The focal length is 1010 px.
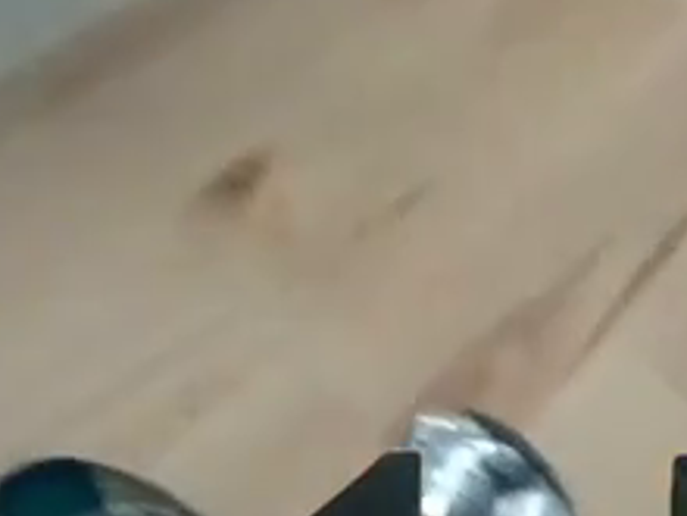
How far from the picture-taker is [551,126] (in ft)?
0.85

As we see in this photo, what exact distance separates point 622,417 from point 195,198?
0.11m

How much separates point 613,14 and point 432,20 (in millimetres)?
59

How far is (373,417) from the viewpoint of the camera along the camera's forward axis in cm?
21.0

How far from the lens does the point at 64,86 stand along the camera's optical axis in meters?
0.22

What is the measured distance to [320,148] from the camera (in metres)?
0.24

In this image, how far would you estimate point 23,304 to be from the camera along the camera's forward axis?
0.20m

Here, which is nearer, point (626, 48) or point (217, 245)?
point (217, 245)

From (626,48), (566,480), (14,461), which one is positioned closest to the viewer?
(14,461)

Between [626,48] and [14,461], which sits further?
[626,48]

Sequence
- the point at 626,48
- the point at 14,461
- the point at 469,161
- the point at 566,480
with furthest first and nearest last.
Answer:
1. the point at 626,48
2. the point at 469,161
3. the point at 566,480
4. the point at 14,461

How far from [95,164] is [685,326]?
5.65 inches

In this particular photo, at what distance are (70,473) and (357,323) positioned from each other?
6.7 centimetres

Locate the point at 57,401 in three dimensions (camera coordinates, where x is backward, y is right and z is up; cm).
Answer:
(-19.4, -5.2, -2.7)

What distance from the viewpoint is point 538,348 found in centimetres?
22.9

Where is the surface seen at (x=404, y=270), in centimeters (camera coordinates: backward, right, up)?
(-22.8, 1.4, -0.3)

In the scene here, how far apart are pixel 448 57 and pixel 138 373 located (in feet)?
0.38

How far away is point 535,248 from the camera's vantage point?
0.795 feet

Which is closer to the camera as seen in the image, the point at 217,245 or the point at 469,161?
the point at 217,245

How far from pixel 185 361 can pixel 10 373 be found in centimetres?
3.2

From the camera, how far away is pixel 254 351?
0.685 ft

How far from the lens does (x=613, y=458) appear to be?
222 mm

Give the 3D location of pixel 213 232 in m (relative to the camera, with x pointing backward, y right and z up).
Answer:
(-0.218, -0.026, 0.005)
